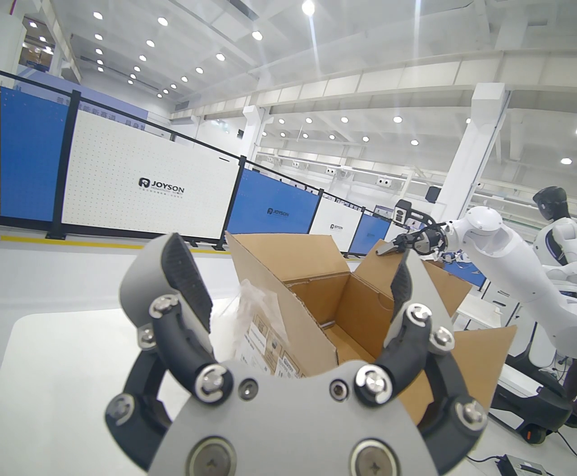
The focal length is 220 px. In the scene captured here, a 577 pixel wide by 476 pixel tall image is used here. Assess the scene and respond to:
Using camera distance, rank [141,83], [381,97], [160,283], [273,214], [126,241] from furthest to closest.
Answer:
[141,83] → [381,97] → [273,214] → [126,241] → [160,283]

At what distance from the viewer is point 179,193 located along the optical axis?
2206 mm

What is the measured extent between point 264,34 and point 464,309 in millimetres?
10993

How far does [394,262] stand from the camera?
52.0 cm

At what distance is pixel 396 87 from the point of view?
721.3 cm

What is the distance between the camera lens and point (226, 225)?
267.6cm

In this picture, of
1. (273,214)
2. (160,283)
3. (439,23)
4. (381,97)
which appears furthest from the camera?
(381,97)

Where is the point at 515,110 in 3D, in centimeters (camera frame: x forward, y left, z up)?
(589.2, -672.4, 390.0)

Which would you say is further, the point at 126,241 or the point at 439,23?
the point at 439,23

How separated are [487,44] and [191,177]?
9.113 m

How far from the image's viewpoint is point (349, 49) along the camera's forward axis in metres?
7.553

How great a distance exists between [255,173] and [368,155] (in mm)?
8737

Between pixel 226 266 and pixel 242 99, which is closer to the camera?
pixel 226 266

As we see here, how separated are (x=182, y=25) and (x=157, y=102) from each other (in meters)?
4.059

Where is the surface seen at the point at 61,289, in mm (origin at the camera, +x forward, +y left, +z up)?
(1221, 1422, -313)

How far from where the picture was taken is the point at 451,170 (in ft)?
20.835

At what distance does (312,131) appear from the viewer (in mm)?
10456

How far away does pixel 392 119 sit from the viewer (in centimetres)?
861.8

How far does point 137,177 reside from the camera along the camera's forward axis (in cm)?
192.6

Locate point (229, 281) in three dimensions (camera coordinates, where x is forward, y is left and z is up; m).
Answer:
(2.024, 0.613, -0.416)

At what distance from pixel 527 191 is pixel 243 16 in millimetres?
11799

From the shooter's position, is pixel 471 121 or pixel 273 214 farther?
pixel 471 121

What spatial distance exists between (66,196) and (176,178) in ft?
2.861
